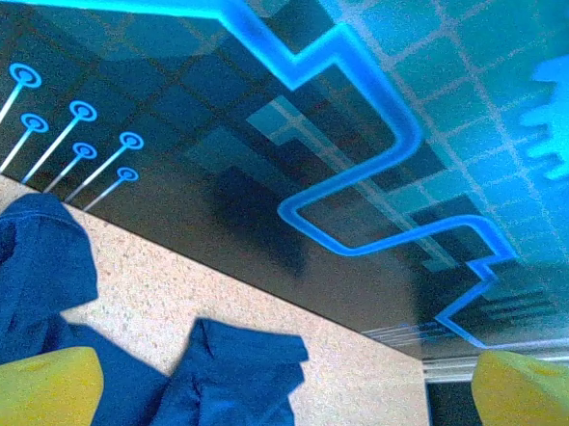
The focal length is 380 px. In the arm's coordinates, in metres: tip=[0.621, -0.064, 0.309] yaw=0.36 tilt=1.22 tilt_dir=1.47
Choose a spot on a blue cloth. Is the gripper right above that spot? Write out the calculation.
Blue cloth: at (221, 410)
Spot straight below the gripper: left of the picture
Error right in the picture ≈ 0.207 m
Error up in the picture ≈ 0.016 m
Picture right, in the arm's axes = (cos(yaw), sin(yaw)) = (cos(0.36), sin(0.36)) = (0.936, 0.352)
Picture up, in the arm's axes = (-sin(yaw), cos(yaw)) = (-0.352, 0.936)
Move = error right × picture right + error up × picture up = 0.207 × (0.936, 0.352) + 0.016 × (-0.352, 0.936) = (0.188, 0.088) m
New position = tip + move = (0.621, -0.064) + (0.188, 0.088) = (0.809, 0.024) m
Length of the move = √(0.188² + 0.088²) = 0.208 m
Lined up (within 0.02 m)? 0.208 ≥ 0.02, so no
